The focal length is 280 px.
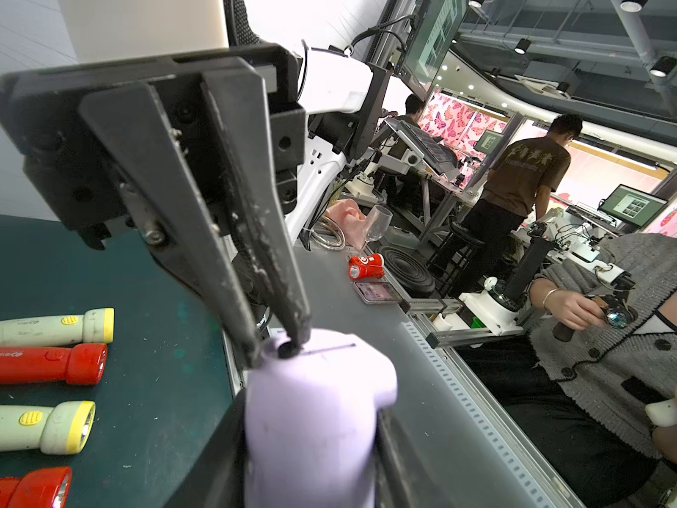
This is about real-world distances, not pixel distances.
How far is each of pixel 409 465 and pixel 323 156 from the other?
357mm

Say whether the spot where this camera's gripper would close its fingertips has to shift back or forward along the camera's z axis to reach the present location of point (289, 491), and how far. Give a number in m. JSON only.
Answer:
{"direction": "back", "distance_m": 0.028}

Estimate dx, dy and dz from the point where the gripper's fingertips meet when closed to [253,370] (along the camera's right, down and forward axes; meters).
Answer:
(-0.012, -0.019, -0.021)

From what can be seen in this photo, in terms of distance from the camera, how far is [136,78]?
79 millimetres

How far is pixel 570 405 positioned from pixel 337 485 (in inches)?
44.82

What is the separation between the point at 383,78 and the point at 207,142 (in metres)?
0.356

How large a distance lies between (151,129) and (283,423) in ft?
0.269

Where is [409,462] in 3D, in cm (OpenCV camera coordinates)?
(1.6, 4.4, 6.8)

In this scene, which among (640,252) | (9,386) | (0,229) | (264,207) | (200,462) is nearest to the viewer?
(200,462)

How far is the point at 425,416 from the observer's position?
55.7 centimetres

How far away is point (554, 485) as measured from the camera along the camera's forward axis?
0.581 m

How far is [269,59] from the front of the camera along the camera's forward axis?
4.28 inches

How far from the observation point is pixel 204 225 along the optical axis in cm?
8.0

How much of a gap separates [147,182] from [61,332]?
1.309ft

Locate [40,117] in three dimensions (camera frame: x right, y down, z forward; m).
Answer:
(-0.088, -0.038, 0.074)

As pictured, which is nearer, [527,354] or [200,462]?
[200,462]

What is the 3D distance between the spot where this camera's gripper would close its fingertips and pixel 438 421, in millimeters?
564

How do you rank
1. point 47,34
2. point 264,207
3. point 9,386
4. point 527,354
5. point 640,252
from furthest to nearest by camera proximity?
1. point 527,354
2. point 640,252
3. point 47,34
4. point 9,386
5. point 264,207

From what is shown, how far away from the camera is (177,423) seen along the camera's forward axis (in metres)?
0.348

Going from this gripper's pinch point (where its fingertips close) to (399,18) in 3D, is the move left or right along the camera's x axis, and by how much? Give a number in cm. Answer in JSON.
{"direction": "right", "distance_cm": 12.4}

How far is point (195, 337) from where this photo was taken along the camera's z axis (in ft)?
1.479

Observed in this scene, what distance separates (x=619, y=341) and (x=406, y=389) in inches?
25.78

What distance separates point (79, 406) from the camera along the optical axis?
275 millimetres

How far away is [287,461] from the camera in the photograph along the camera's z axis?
68 mm

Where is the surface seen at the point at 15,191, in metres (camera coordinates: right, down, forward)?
(-0.624, -0.112, 0.481)

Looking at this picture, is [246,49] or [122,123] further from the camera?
[246,49]

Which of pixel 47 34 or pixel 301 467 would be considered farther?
pixel 47 34
